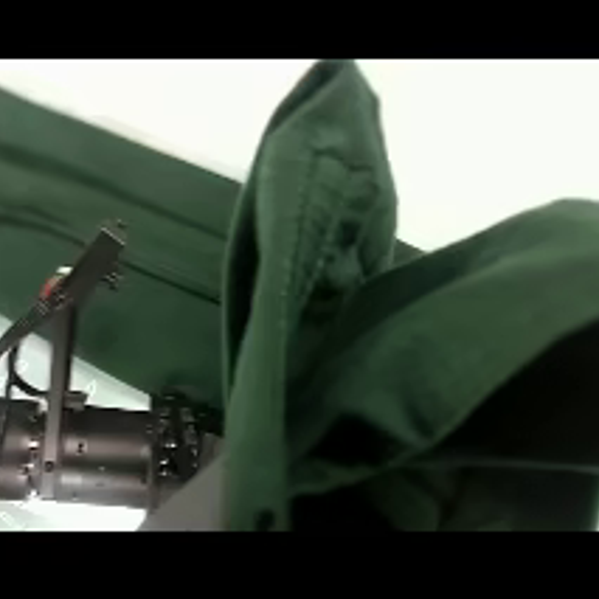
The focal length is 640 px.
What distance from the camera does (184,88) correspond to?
1.400ft

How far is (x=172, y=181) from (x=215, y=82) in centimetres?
7.1

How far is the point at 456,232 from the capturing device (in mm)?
385

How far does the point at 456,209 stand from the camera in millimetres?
384

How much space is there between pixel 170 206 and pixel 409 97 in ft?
0.566

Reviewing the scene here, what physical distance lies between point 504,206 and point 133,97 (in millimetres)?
253

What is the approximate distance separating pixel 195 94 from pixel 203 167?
4.6 centimetres

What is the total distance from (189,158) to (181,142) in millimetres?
12

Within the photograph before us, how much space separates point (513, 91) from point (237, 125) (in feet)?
0.536

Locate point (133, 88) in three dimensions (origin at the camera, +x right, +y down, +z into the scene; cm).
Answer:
(-11.3, -14.3, 44.0)

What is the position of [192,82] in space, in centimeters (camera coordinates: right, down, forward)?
(-7.0, -14.1, 42.4)

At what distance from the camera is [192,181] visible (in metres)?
0.439

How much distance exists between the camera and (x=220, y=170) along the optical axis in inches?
16.90

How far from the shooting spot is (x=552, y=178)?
0.368 m

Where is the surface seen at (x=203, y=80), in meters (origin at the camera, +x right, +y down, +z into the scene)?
(-0.062, -0.142, 0.421)

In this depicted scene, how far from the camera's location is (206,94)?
421 millimetres

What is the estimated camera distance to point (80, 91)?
0.454 m

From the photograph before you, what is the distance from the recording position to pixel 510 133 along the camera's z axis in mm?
372
